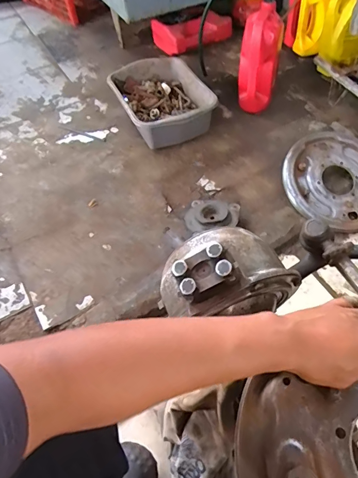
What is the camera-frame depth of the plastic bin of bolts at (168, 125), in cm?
117.6
